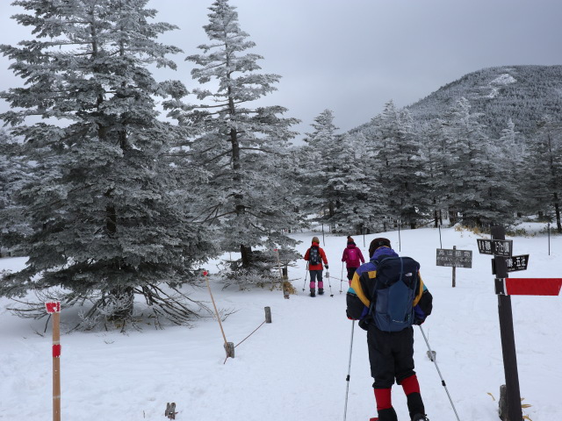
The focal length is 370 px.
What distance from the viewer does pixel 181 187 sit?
41.9 feet

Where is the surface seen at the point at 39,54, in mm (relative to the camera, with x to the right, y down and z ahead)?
(-5537, -3569, 8508)

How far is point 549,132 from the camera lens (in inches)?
1182

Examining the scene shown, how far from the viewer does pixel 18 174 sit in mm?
36984

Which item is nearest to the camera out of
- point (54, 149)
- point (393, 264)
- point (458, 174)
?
point (393, 264)

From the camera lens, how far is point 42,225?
9.23 metres

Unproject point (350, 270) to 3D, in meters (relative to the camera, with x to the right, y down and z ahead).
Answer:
(2.57, 2.21, 13.41)

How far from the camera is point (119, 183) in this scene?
8.75m

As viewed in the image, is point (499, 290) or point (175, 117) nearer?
point (499, 290)

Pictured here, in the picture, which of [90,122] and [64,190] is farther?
[90,122]

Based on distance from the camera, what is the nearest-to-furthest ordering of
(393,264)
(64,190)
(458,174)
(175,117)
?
(393,264) < (64,190) < (175,117) < (458,174)

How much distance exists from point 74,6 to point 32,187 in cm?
421

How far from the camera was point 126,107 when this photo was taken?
342 inches

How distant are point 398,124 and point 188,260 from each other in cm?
2907

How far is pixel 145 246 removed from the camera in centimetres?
860

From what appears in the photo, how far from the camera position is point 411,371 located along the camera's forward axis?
4427mm

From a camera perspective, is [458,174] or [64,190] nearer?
[64,190]

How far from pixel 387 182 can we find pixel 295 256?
23.6m

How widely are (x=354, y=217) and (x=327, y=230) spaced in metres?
15.0

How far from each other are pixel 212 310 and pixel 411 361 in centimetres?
868

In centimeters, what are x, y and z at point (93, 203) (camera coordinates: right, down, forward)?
(-449, -16, 887)

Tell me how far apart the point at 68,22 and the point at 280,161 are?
818cm

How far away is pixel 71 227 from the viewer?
8880 millimetres
